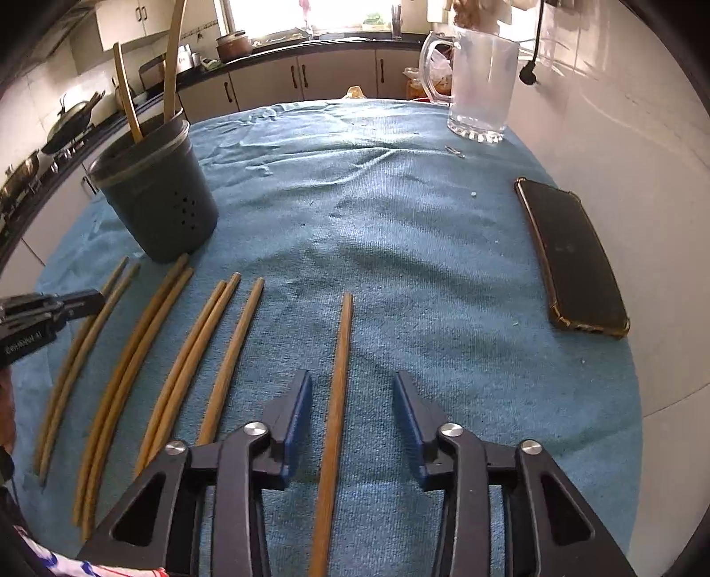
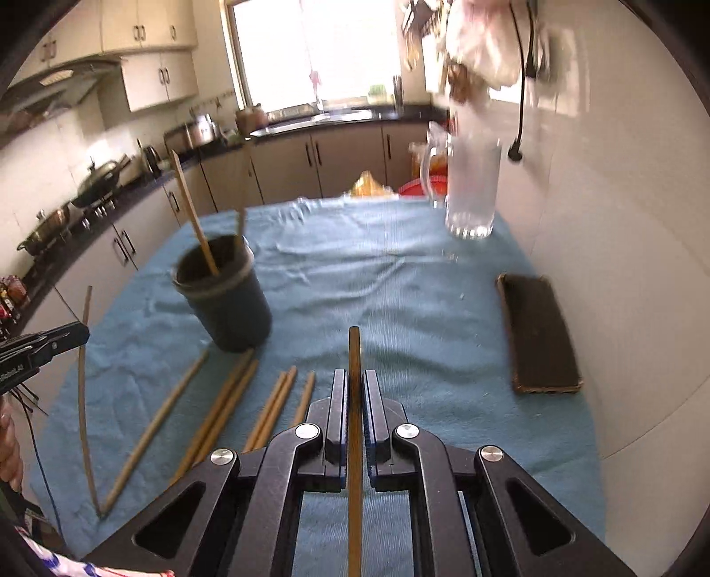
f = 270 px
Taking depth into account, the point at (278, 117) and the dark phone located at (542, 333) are 2.101 m apart.
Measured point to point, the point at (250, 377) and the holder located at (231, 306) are 0.072 m apart.
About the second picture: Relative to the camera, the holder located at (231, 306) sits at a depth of 0.236 m.
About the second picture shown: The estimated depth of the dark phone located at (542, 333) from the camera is 0.233 m.
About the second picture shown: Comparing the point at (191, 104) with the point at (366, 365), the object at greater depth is the point at (191, 104).
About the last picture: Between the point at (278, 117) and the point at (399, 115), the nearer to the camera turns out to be the point at (399, 115).
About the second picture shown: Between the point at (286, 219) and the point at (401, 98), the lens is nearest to the point at (286, 219).
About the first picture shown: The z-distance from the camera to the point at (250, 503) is 0.049 m.
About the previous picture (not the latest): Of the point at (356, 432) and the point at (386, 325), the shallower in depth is the point at (356, 432).
